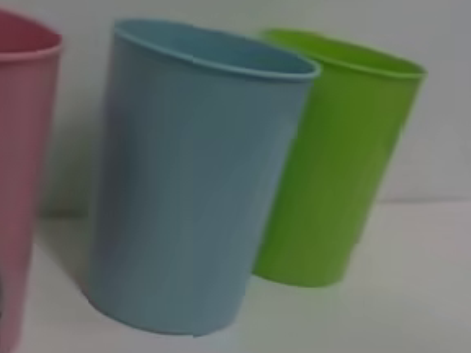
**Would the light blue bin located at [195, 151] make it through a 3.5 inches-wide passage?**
No

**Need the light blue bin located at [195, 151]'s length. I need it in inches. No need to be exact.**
10 inches

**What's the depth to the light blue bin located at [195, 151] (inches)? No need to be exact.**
18 inches

